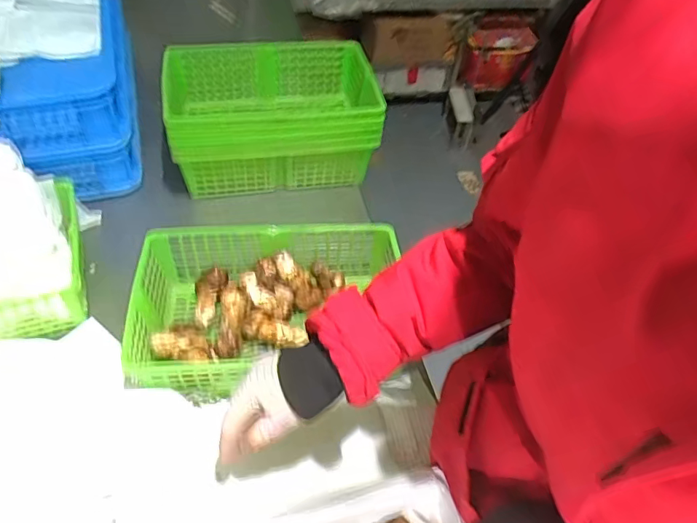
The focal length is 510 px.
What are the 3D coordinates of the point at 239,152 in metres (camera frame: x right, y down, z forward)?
(-0.169, -0.170, 0.789)

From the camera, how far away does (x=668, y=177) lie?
193mm

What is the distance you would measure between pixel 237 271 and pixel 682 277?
2.044 feet

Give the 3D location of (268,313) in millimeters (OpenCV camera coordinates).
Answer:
(-107, 69, 676)

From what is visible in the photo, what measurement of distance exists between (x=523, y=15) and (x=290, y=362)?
232.7cm

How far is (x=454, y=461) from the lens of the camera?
0.423 meters

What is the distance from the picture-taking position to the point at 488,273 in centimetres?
44.1

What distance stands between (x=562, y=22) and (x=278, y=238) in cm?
232.6

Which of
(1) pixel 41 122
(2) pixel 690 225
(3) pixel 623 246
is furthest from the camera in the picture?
(1) pixel 41 122

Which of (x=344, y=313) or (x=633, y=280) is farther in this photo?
(x=344, y=313)

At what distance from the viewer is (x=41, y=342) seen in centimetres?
68.3

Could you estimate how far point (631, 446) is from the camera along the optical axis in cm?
19.0

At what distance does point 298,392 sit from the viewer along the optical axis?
1.528 ft

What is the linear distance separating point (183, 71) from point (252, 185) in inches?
10.22

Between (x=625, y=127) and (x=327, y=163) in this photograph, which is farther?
(x=327, y=163)

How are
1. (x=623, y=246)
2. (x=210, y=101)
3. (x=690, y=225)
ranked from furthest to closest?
(x=210, y=101) > (x=623, y=246) > (x=690, y=225)

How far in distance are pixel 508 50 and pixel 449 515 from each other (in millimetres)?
2149

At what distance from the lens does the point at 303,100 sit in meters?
0.954

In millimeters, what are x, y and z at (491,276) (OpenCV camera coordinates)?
(125, 13, 442)

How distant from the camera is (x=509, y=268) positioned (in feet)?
1.442

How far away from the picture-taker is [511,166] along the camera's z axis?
1.225ft

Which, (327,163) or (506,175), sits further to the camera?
(327,163)

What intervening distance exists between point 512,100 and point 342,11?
33.84 inches
